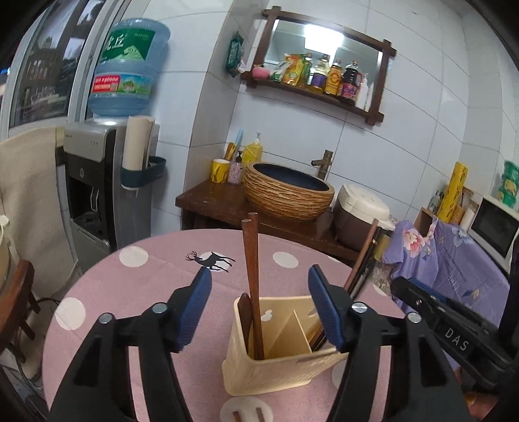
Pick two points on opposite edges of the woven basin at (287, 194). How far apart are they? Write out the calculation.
Real size ≈ 34.4 cm
Edges: (243, 179), (327, 207)
Size in pixels = sqrt((327 - 243)^2 + (207 - 179)^2) = 89 px
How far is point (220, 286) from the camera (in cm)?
38.6
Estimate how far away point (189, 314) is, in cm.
8.0
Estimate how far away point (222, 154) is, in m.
1.058
